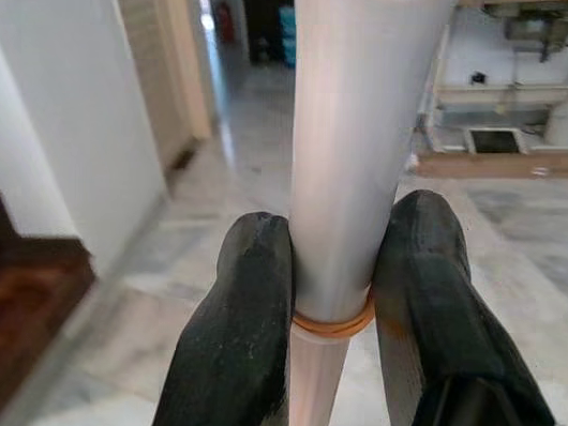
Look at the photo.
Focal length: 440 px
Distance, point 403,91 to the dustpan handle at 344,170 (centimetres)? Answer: Roughly 1.6 cm
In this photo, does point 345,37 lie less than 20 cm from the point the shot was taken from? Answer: Yes
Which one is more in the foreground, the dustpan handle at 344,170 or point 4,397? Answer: The dustpan handle at 344,170
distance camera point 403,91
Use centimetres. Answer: Roughly 6.7 cm
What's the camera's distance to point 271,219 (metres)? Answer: Roughly 0.092 m
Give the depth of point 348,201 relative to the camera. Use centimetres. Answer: Roughly 7.8 cm
